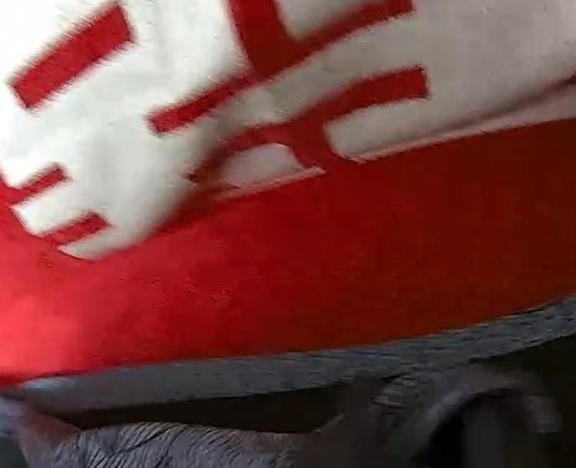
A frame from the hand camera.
[request] What is the depth value of the spot at (351, 229)?
[reply] The range from the camera to the spot at (351, 229) is 26.3 centimeters.
[request] which of the spot at (70, 142) and the spot at (556, 17) does the camera see from farther away
[reply] Of the spot at (70, 142) and the spot at (556, 17), the camera is farther from the spot at (70, 142).
[request] how far is the spot at (556, 17) from the spot at (351, 229) in real life
[reply] From the spot at (351, 229) to the spot at (556, 17) it is 14.5 centimeters.
[request] Give me the depth of the spot at (429, 210).
[reply] From the lens, the spot at (429, 210) is about 24.3 centimeters away.
